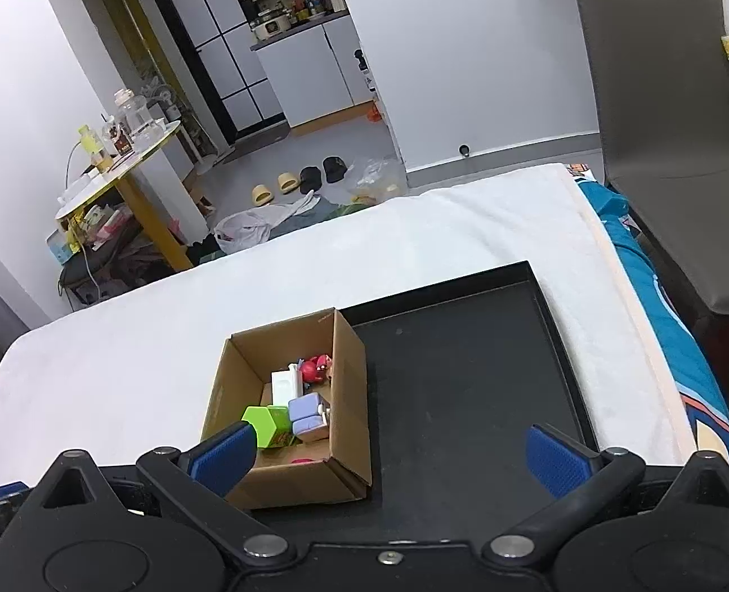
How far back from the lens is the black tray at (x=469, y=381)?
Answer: Around 44.7 centimeters.
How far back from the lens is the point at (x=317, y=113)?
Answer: Around 259.4 centimeters.
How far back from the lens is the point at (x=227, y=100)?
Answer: Around 293.9 centimeters.
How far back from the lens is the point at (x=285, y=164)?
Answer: Around 240.1 centimeters.
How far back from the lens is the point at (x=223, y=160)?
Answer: Around 297.2 centimeters.
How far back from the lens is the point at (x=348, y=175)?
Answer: Around 160.2 centimeters.
